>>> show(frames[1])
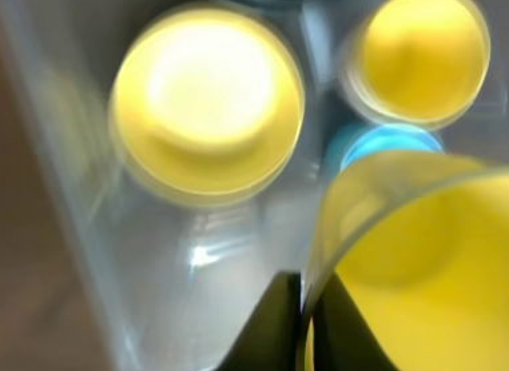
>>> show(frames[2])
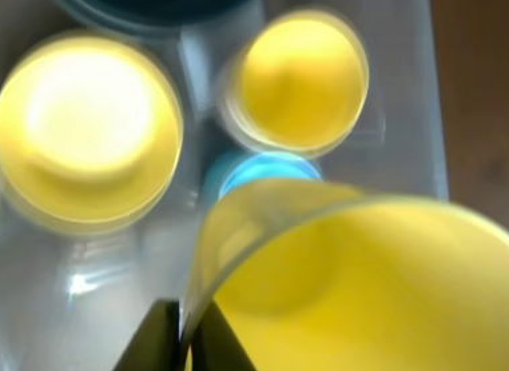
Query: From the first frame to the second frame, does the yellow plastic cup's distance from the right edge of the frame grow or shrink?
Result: grow
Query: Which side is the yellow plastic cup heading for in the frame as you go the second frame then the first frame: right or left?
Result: right
